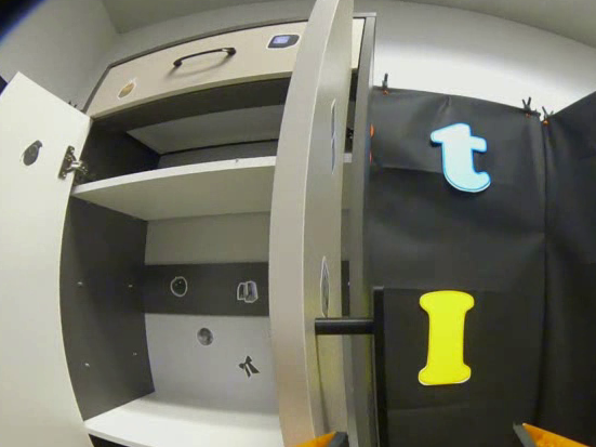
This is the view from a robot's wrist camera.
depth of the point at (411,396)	862 mm.
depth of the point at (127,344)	650 mm.
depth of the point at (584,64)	1126 mm.
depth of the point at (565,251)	803 mm.
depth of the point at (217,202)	648 mm.
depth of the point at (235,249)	711 mm.
